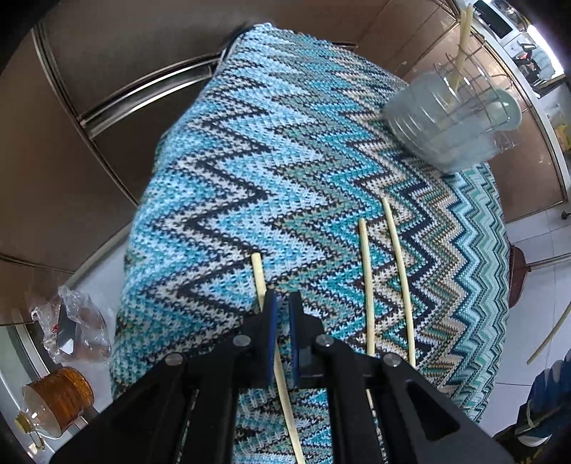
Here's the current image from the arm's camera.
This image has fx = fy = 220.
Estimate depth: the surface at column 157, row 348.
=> Roughly 10.2 centimetres.
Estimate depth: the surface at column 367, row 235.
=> Roughly 15.6 centimetres.
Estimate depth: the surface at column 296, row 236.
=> Roughly 14.3 centimetres.
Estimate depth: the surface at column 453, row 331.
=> Roughly 17.4 centimetres.
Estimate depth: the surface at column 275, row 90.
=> Roughly 16.7 centimetres.
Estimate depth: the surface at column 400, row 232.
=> Roughly 17.2 centimetres.
